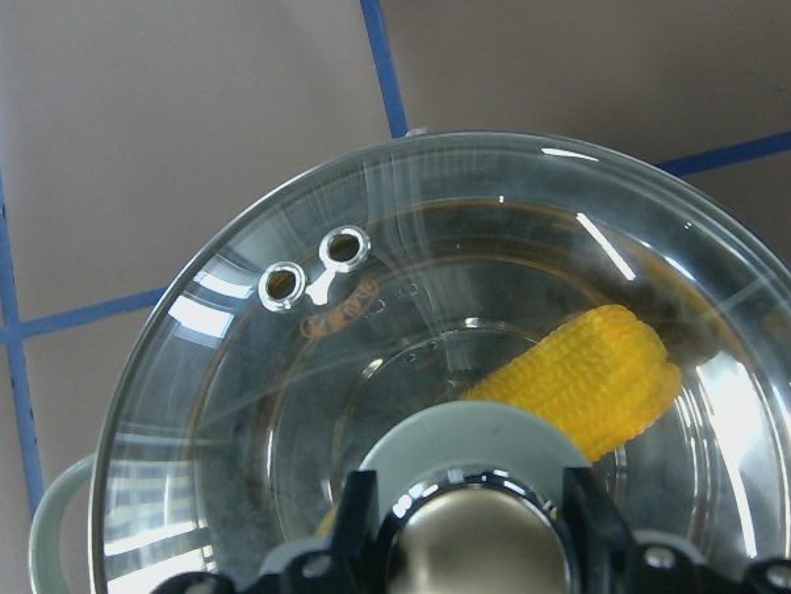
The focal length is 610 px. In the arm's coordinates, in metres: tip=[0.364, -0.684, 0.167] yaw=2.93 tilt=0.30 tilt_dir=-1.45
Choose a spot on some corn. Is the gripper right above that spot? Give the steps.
Corn: at (597, 377)
Spot straight below the gripper: (469, 502)
Gap right in the image ≈ 0.046 m
Gap up in the image ≈ 0.033 m
Image right, in the arm's axes = (cos(yaw), sin(yaw)) = (cos(2.93), sin(2.93)) = (-0.978, 0.210)
Image up, in the arm's axes = (-sin(yaw), cos(yaw)) = (-0.210, -0.978)
Move = gap right × image right + gap up × image up = 0.046 × (-0.978, 0.210) + 0.033 × (-0.210, -0.978) = (-0.052, -0.023) m
Goal = tip + move = (0.364, -0.684) + (-0.052, -0.023) = (0.312, -0.707) m
Distance to move = √((-0.052)² + (-0.023)²) = 0.057 m
Lined up (within 0.02 m)? 0.057 ≥ 0.02, so no
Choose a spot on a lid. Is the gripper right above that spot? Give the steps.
Lid: at (436, 271)
Spot straight below the gripper: (469, 502)
Gap right in the image ≈ -0.013 m
Gap up in the image ≈ 0.078 m
Image right, in the arm's axes = (cos(yaw), sin(yaw)) = (cos(2.93), sin(2.93)) = (-0.978, 0.210)
Image up, in the arm's axes = (-sin(yaw), cos(yaw)) = (-0.210, -0.978)
Move = gap right × image right + gap up × image up = -0.013 × (-0.978, 0.210) + 0.078 × (-0.210, -0.978) = (-0.004, -0.079) m
Goal = tip + move = (0.364, -0.684) + (-0.004, -0.079) = (0.360, -0.763) m
Distance to move = √((-0.004)² + (-0.079)²) = 0.079 m
Lined up (within 0.02 m)? 0.079 ≥ 0.02, so no
